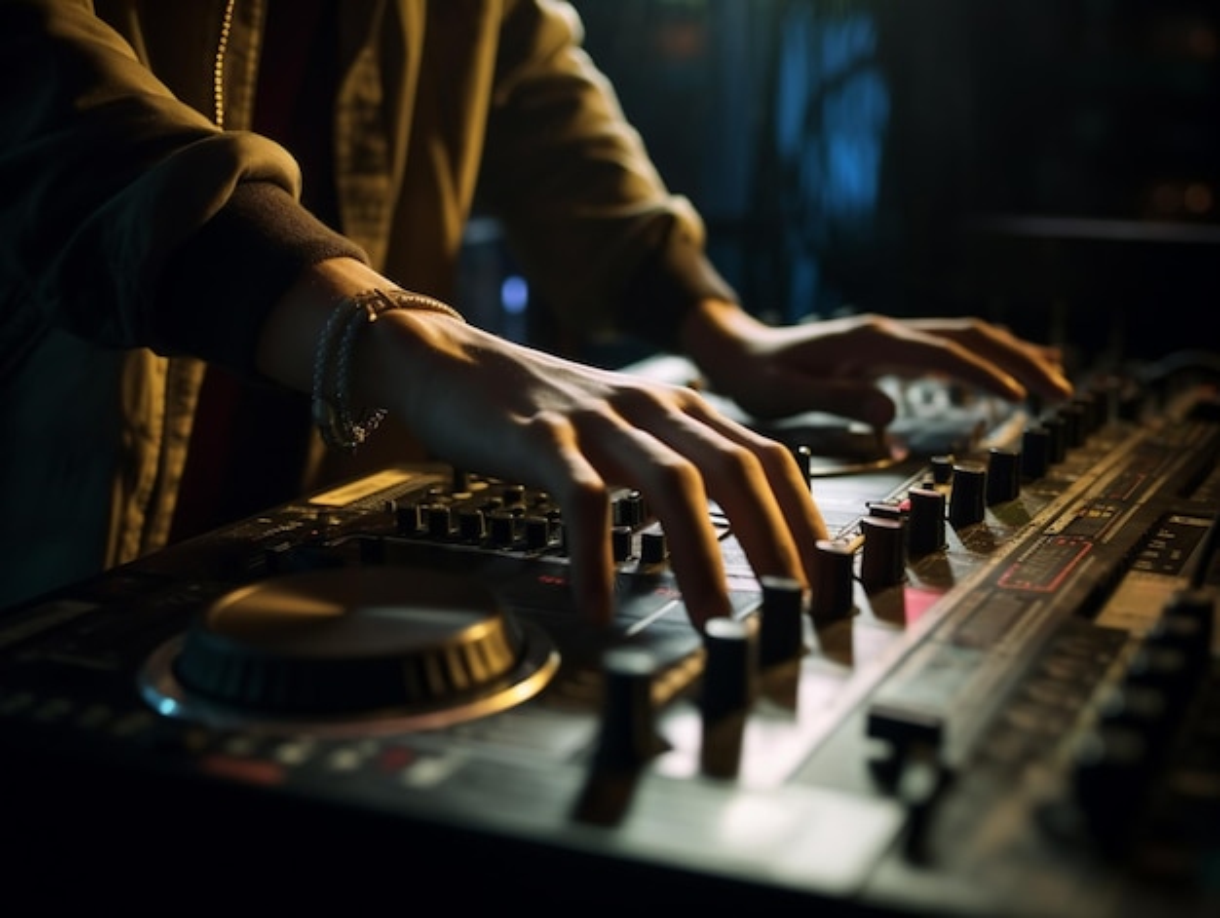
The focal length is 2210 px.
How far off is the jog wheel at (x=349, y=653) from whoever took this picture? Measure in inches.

30.7 in, roughly.

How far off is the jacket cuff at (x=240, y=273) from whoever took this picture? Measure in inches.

37.7 in, roughly.

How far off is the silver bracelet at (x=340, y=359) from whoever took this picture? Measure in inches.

37.5 in, roughly.

